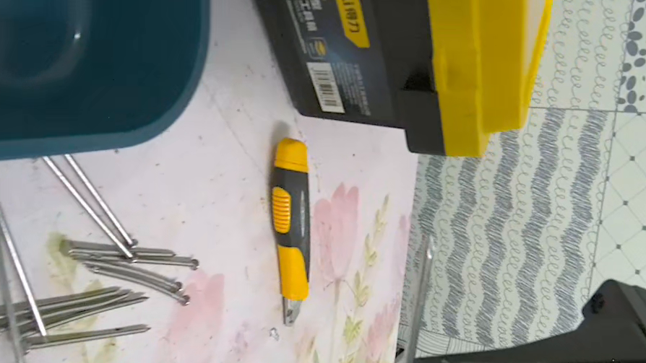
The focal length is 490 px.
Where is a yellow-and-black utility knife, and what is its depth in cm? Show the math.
Position in the image: (290, 198)
Endpoints: (288, 138), (292, 322)
Apparent size = sqrt((292 - 288)^2 + (322 - 138)^2) = 184 px
Actual size: about 15.6 cm
Depth = focal length * actual size / apparent size = 490 * 15.6 / 184 = 41.5 cm
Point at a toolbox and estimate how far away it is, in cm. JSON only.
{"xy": [405, 29], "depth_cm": 29.5}
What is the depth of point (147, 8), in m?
0.213
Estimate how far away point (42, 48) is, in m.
0.208
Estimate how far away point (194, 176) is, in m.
0.308
